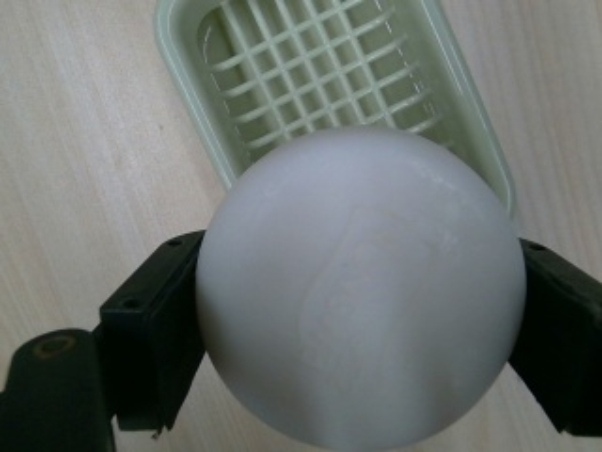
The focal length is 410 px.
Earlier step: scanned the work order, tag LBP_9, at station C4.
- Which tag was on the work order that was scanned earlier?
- LBP_9
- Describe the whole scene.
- A black gripper has a smooth, round white object between its fingers. Partly hidden behind it is a pale green tray with rounded corners and a grid of slats. The tray sits on a light wood-grain surface.
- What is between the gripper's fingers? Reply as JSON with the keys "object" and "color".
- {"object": "ball", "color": "white"}
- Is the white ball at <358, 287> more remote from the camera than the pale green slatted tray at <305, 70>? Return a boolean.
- False
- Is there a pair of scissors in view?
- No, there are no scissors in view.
